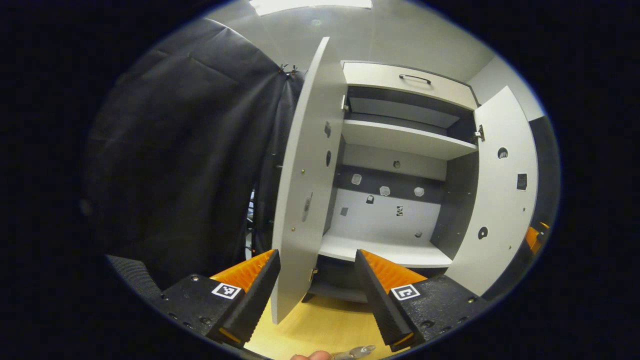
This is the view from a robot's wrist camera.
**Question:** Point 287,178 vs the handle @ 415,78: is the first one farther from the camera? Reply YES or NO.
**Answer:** NO.

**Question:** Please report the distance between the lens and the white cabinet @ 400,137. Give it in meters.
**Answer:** About 0.469 m from the camera.

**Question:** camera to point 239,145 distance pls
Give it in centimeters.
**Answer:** It's 54.0 cm away.

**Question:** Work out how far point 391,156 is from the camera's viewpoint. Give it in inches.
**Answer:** Close to 24.7 in.

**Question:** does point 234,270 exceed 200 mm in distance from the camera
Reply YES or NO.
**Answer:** NO.

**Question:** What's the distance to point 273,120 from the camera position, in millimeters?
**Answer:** The camera is 644 mm from point 273,120.

